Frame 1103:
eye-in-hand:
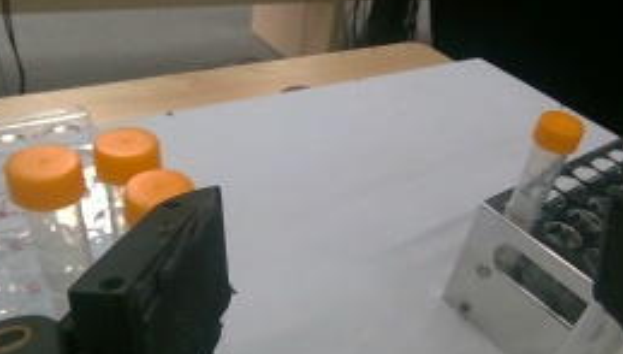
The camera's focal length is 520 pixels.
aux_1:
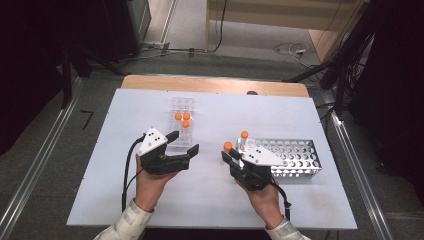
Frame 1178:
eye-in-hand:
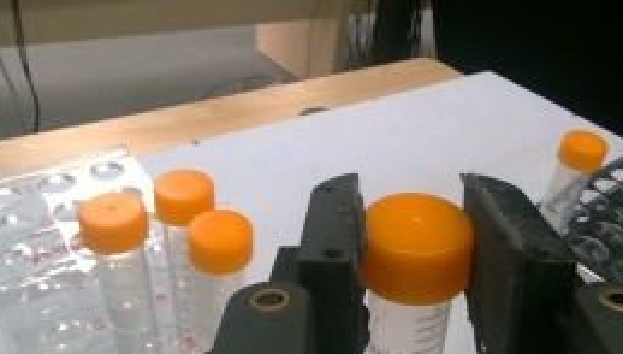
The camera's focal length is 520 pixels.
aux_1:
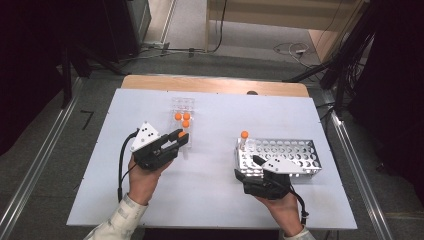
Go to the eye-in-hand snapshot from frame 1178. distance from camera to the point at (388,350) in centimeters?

10 cm.

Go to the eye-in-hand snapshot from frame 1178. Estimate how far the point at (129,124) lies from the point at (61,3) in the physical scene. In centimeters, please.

It's about 109 cm.

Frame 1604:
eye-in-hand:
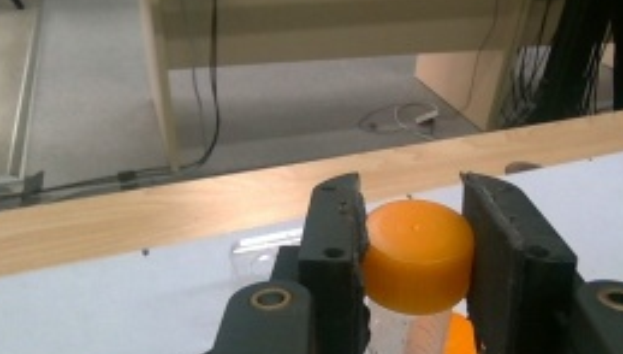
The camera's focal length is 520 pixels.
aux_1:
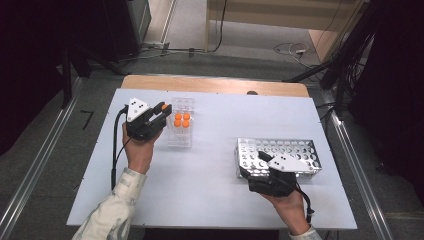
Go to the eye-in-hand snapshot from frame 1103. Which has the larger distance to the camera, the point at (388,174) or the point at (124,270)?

I think the point at (388,174).

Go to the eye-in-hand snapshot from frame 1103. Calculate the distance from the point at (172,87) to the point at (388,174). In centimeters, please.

Roughly 23 cm in a straight line.

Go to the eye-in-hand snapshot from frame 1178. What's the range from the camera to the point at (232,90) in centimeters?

The camera is 205 cm from the point at (232,90).

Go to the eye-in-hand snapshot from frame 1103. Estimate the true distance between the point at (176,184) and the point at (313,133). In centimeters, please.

Straight line: 28 cm.

